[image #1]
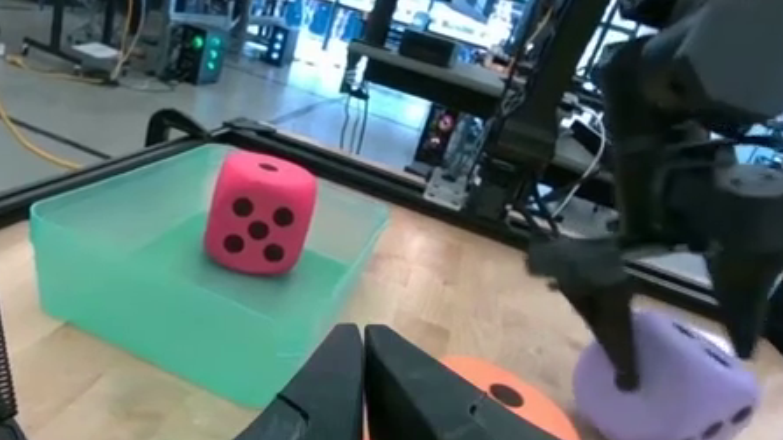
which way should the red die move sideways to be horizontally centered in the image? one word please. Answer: right
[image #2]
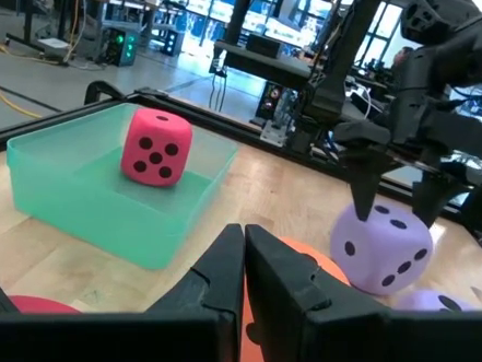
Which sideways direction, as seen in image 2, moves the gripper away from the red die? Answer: right
